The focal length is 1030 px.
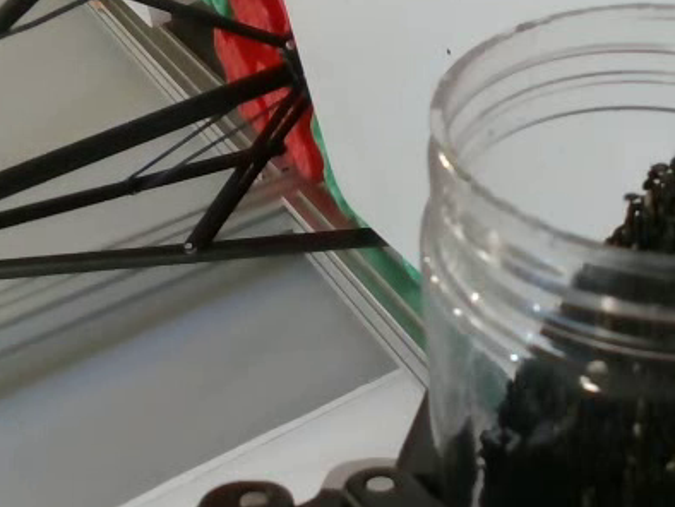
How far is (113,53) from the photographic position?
1.92 m

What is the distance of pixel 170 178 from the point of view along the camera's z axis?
1.06 meters

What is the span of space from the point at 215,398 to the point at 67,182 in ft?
1.37

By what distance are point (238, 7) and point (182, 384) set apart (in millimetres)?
390

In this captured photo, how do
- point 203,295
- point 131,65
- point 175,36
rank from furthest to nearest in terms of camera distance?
point 131,65
point 175,36
point 203,295

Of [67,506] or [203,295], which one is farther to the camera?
[203,295]

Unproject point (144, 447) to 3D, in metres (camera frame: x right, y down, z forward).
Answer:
(-0.174, 0.177, 0.959)

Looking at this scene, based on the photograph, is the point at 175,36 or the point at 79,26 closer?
the point at 175,36

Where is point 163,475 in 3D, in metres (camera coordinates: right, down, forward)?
(-0.152, 0.195, 0.925)

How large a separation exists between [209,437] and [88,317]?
23.9 centimetres

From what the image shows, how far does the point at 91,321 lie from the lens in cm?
111.4

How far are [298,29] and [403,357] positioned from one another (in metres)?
0.32

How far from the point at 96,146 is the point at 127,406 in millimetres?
273

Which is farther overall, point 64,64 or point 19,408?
point 64,64

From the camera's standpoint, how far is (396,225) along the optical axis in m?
0.72

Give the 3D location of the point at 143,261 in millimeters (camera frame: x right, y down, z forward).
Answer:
(-149, 6, 812)

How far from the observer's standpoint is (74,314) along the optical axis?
1.10 metres

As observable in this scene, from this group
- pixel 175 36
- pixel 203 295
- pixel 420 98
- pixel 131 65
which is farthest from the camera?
pixel 131 65

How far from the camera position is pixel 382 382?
961 mm

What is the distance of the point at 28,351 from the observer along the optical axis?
1.09m

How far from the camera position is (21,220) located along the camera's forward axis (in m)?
0.96

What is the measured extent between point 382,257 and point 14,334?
39.1 centimetres

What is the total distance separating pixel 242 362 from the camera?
3.390ft
